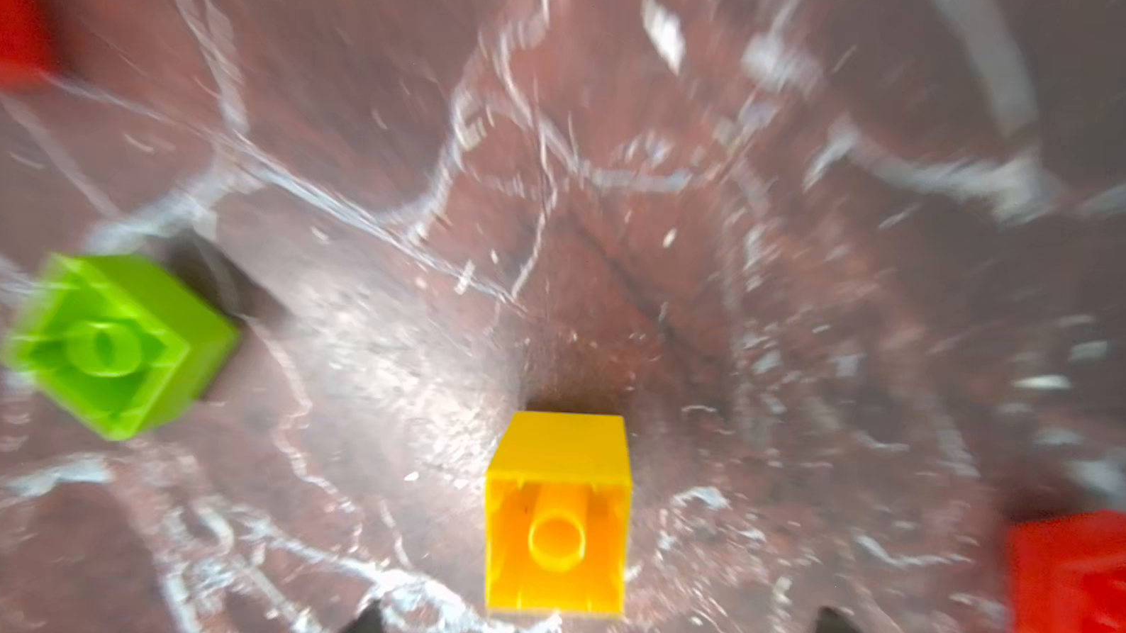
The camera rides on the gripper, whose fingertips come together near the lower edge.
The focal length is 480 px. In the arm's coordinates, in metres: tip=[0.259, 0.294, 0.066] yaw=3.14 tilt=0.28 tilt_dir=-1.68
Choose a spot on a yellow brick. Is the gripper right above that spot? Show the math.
Yellow brick: pixel (554, 516)
Where the gripper would land: (597, 580)
Offset right in the picture ≈ -0.010 m
Offset up in the picture ≈ 0.015 m
Picture right, in the arm's axes = (cos(yaw), sin(yaw)) = (cos(3.14), sin(3.14)) = (-1.000, 0.002)
Picture up, in the arm's axes = (-sin(yaw), cos(yaw)) = (-0.002, -1.000)
Move = offset right × picture right + offset up × picture up = -0.010 × (-1.000, 0.002) + 0.015 × (-0.002, -1.000) = (0.010, -0.015) m
Target = tip + move = (0.259, 0.294) + (0.010, -0.015) = (0.269, 0.279) m
Distance to move = √(0.010² + (-0.015)²) = 0.018 m
Lined up (within 0.02 m)? 0.018 < 0.02, so yes
